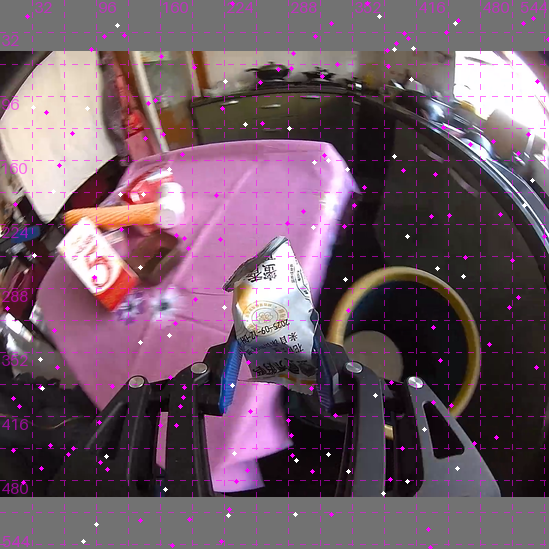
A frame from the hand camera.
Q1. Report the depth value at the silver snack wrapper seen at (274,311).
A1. Roughly 93 millimeters

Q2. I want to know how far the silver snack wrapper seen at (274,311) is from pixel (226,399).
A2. Roughly 43 millimeters

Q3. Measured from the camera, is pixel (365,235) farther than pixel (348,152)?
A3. No

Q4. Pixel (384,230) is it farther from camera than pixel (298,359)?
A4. Yes

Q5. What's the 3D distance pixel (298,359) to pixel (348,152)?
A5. Roughly 1855 millimeters

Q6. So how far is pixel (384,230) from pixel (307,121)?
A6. Roughly 1106 millimeters

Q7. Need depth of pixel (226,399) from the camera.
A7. Roughly 67 millimeters

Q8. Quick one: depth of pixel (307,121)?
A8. Roughly 1332 millimeters

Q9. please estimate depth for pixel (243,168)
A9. Roughly 365 millimeters

